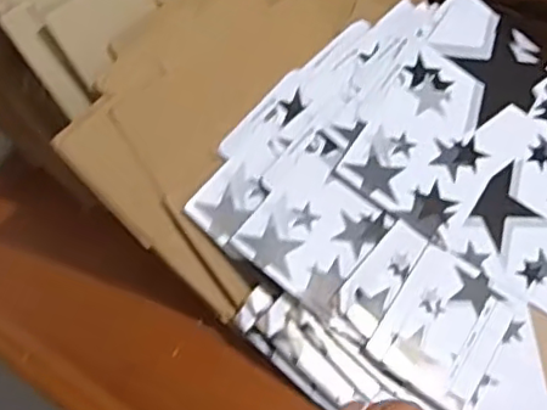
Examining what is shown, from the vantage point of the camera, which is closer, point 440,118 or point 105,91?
point 105,91

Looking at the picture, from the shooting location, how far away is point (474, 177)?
75.1 centimetres

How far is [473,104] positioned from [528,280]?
211 millimetres

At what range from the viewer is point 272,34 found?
2.449ft

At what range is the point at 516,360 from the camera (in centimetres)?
67.7

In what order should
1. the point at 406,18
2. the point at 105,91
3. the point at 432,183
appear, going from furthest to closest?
the point at 406,18
the point at 432,183
the point at 105,91

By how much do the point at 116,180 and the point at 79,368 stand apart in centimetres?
21.3

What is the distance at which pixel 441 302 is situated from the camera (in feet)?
2.251

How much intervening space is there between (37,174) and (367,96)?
0.414 meters

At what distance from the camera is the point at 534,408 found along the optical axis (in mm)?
657

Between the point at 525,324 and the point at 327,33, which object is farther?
the point at 327,33

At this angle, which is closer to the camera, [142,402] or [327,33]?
[142,402]

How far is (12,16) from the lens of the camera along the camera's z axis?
2.081ft

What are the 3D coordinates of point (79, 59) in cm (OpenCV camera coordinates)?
(-17.9, -13.5, 65.4)

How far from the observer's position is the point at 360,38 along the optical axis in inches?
31.20

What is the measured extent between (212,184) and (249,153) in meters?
0.052

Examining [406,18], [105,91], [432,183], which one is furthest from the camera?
[406,18]

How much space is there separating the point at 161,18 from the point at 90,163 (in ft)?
0.526

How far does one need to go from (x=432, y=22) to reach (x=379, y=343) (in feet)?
1.277

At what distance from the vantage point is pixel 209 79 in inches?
27.97

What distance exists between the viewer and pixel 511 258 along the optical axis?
719 millimetres

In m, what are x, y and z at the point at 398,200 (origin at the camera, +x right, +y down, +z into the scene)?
(0.132, -0.005, 0.724)

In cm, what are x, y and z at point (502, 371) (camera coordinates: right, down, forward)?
(22.8, 16.6, 67.3)
